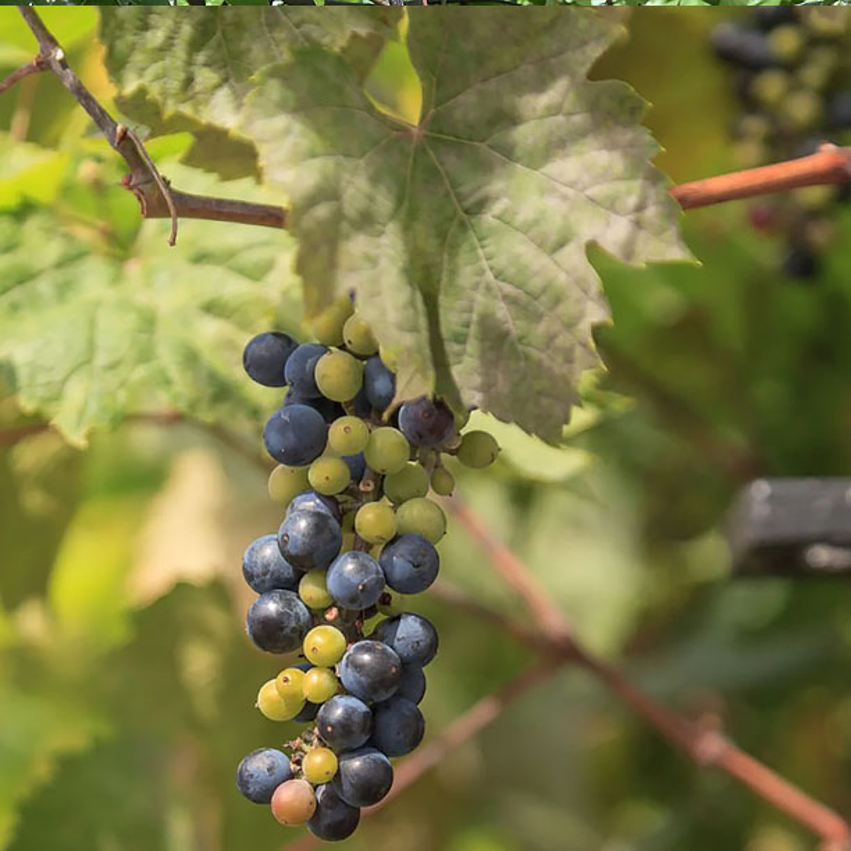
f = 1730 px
From the lens, the grape at (x=278, y=622) is about 41 cm away.
In this image, the depth of the green grape at (x=338, y=376) is roughly 42 cm.
